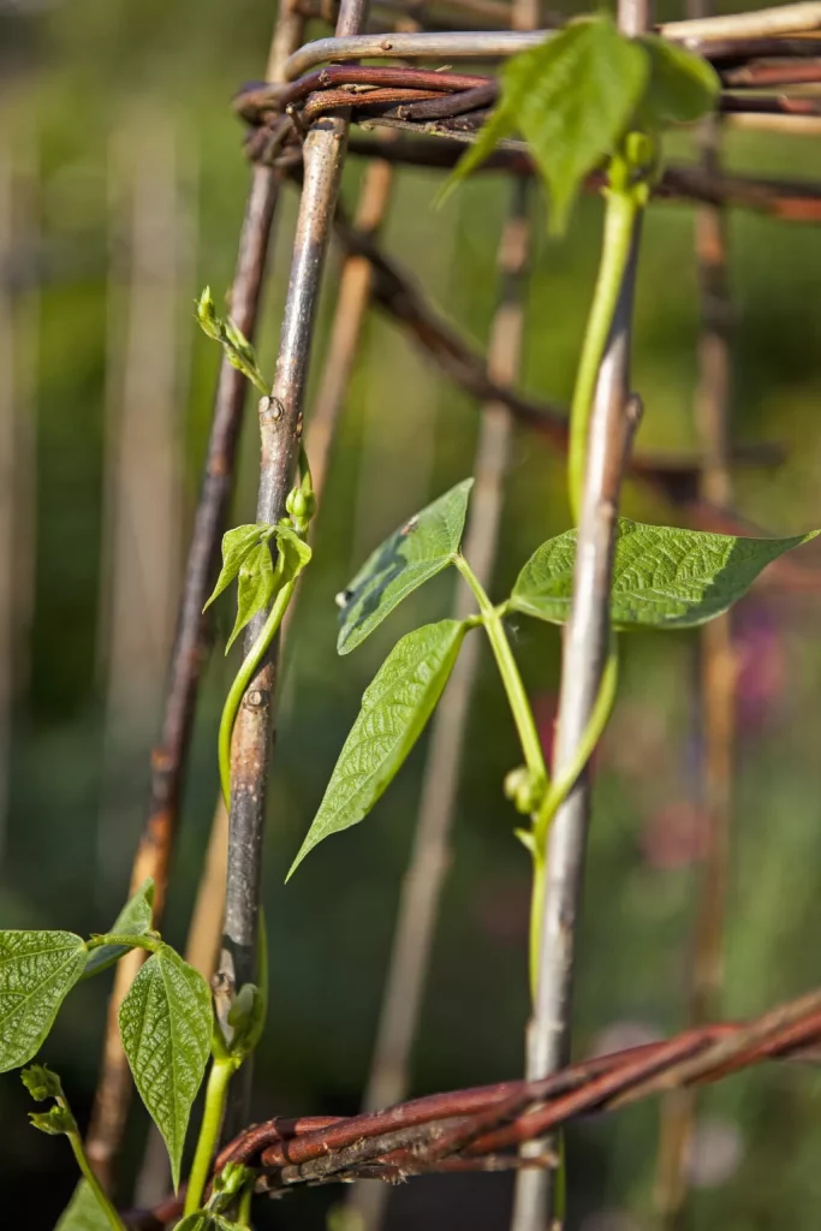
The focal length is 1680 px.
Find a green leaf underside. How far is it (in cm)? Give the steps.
Location: (387, 727)
Edges: (291, 875), (448, 619)
Span in the image = sqrt((448 - 291)^2 + (875 - 619)^2) = 300 px
Real span: about 8.8 cm
Distance from the camera = focal length * real span / span in the image = 1680 * 8.8 / 300 = 49.3 cm
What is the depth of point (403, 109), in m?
0.53
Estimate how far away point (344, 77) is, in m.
0.54
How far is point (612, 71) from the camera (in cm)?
41.9
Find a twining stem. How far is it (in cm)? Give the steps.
Location: (600, 329)
Edges: (575, 524), (626, 190)
Span in the image = sqrt((626 - 575)^2 + (524 - 190)^2) = 338 px
Real span: about 9.1 cm
Distance from the camera = focal length * real span / span in the image = 1680 * 9.1 / 338 = 45.2 cm
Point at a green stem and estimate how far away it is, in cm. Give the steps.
Location: (555, 804)
Edges: (533, 998), (614, 636)
Span in the image = sqrt((614 - 533)^2 + (998 - 636)^2) = 371 px
Real span: about 10.2 cm
Distance from the camera = focal length * real span / span in the image = 1680 * 10.2 / 371 = 46.2 cm
